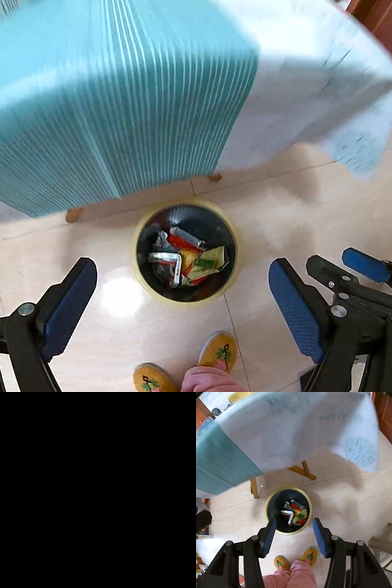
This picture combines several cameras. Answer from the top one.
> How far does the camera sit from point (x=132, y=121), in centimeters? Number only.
14.9
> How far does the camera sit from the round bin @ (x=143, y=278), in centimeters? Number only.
44.9
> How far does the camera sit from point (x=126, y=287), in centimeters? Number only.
65.5
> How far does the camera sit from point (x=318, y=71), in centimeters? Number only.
14.8
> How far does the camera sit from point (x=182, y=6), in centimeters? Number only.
13.5
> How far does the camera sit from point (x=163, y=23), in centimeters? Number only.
12.2
